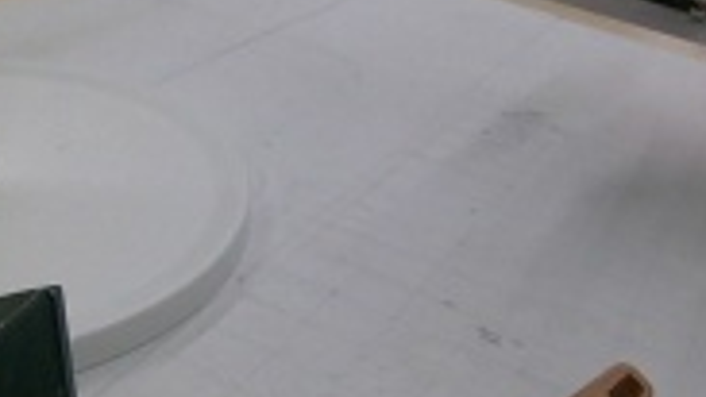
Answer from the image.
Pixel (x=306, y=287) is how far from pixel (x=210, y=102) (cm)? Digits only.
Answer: 15.0
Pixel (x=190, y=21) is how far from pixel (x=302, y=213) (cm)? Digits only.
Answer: 21.3
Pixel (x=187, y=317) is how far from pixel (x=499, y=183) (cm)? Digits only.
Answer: 17.1
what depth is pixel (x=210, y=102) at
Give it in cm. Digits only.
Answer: 41.4
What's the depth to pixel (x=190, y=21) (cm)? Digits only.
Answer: 50.5
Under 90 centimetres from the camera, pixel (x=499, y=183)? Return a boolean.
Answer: true
